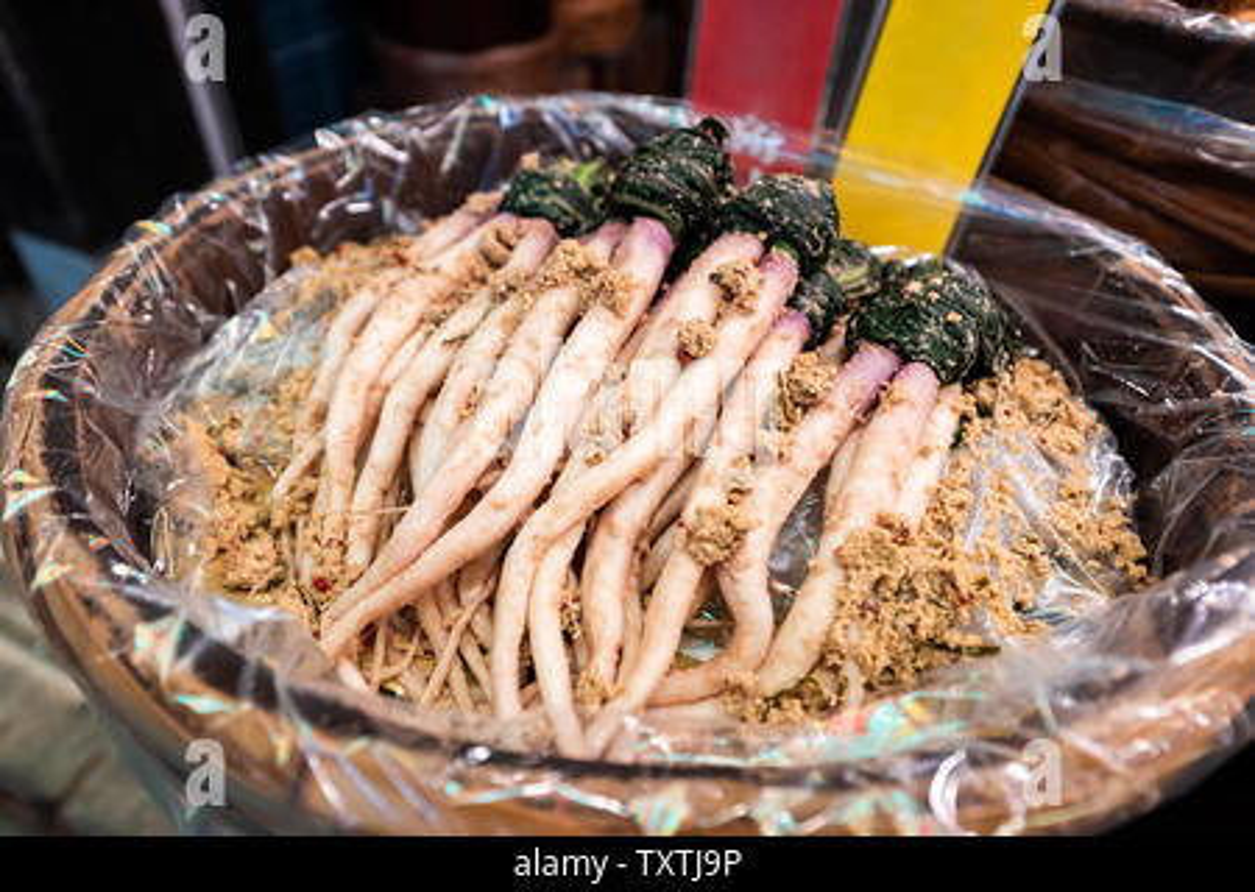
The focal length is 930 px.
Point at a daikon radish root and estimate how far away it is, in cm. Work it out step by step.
Location: (659, 483)
Opposite edges: (587, 684), (720, 238)
Apparent size = sqrt((720 - 587)**2 + (684 - 238)**2) = 465 px
Real size ~ 19.1 cm
Distance = focal length * real size / apparent size = 930 * 19.1 / 465 = 38.2 cm
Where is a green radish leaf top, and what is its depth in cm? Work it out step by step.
Location: (938, 319)
Opposite edges: (871, 299), (1013, 347)
Apparent size = sqrt((1013 - 871)**2 + (347 - 299)**2) = 150 px
Real size ~ 6.8 cm
Distance = focal length * real size / apparent size = 930 * 6.8 / 150 = 42.2 cm
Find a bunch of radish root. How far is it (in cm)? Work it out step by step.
Location: (612, 439)
Opposite edges: (305, 589), (957, 271)
Apparent size = sqrt((957 - 305)**2 + (589 - 271)**2) = 725 px
Real size ~ 31.2 cm
Distance = focal length * real size / apparent size = 930 * 31.2 / 725 = 40.0 cm
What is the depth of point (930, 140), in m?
0.487
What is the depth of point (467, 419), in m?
0.409
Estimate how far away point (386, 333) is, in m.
0.442
